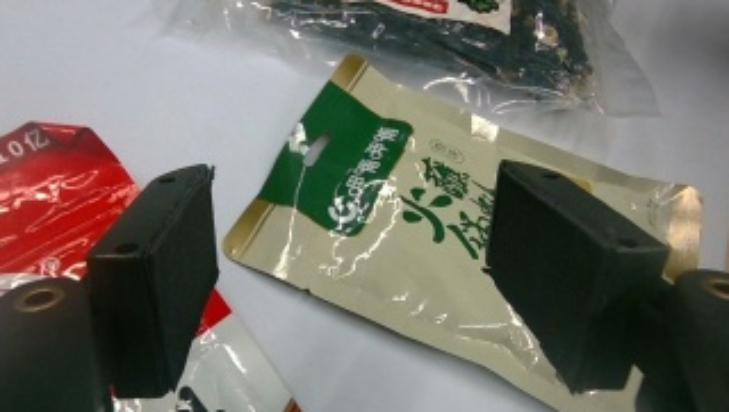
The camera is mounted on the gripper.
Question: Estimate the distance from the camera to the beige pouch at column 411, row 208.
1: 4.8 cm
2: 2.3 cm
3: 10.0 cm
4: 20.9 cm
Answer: 4: 20.9 cm

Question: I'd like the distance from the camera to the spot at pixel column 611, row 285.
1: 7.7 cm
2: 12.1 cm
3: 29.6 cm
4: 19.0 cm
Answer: 1: 7.7 cm

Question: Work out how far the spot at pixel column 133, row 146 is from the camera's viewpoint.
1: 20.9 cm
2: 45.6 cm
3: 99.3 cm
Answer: 1: 20.9 cm

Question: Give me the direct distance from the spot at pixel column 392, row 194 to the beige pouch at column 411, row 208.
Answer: 1.0 cm

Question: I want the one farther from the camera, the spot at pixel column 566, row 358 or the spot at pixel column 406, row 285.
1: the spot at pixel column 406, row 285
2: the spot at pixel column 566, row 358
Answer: 1: the spot at pixel column 406, row 285

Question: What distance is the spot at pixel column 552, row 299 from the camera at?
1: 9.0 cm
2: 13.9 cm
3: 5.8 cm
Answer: 1: 9.0 cm

